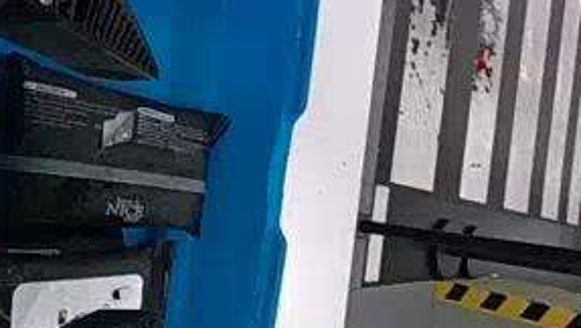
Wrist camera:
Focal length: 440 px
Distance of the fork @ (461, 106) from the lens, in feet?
I'd need a view that shows the fork, and this one doesn't.
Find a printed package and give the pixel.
(92, 138)
